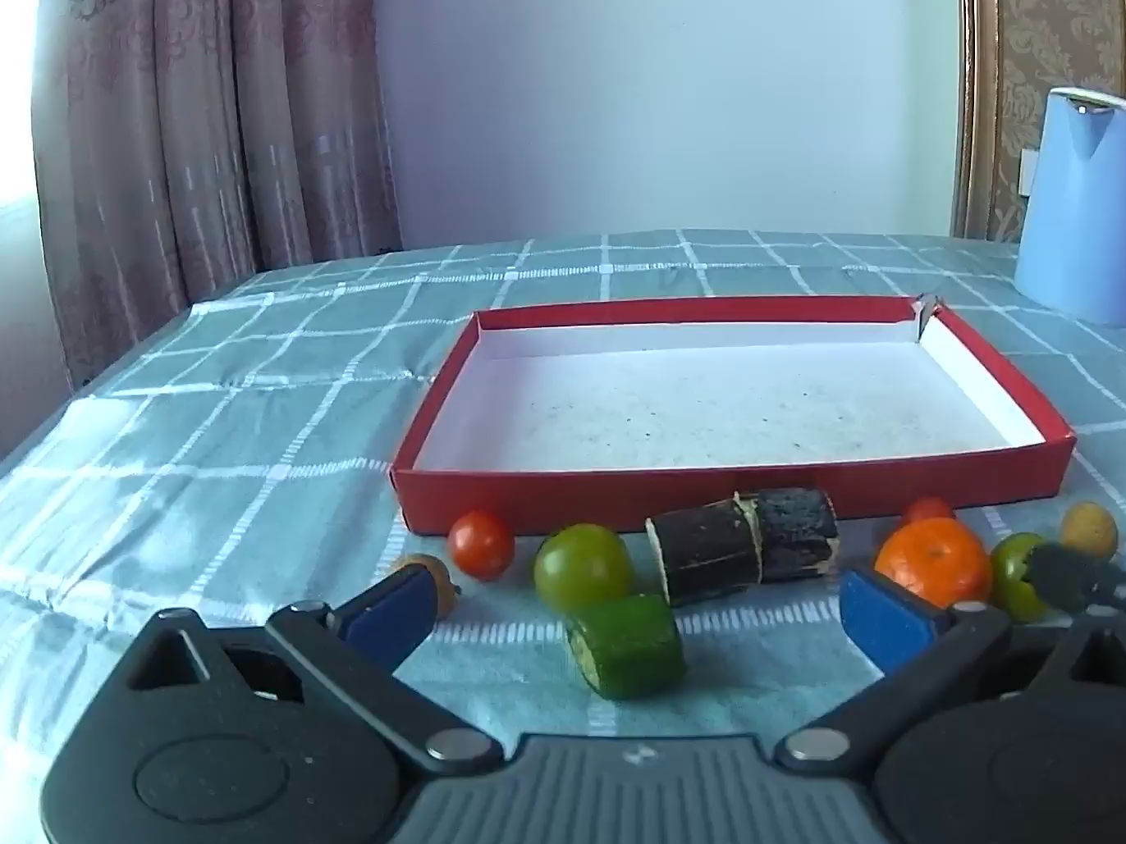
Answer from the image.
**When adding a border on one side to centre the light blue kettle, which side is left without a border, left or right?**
left

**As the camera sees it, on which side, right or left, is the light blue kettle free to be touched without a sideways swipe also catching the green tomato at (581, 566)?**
right

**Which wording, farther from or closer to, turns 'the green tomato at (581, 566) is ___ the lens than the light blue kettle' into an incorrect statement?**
farther from

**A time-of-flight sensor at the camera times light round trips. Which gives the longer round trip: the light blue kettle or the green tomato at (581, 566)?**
the light blue kettle

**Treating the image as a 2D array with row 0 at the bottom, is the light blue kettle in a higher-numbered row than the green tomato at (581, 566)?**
yes

